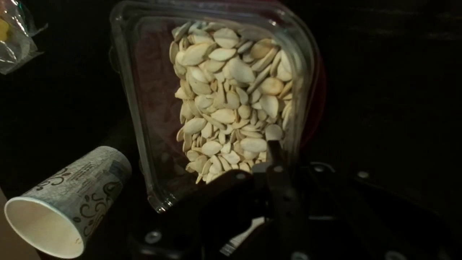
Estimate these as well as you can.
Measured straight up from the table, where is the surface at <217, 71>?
8.3 centimetres
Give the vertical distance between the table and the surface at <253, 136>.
8.8 centimetres
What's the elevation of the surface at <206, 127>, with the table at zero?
8.3 centimetres
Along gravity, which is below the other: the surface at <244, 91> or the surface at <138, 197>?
the surface at <138, 197>
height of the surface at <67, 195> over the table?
9.1 centimetres
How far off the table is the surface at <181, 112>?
7.9 centimetres
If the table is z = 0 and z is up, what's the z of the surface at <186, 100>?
7.9 centimetres
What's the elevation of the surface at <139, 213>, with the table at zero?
0.0 centimetres
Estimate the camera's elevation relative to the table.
24.5 centimetres
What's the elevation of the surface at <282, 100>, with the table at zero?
8.4 centimetres
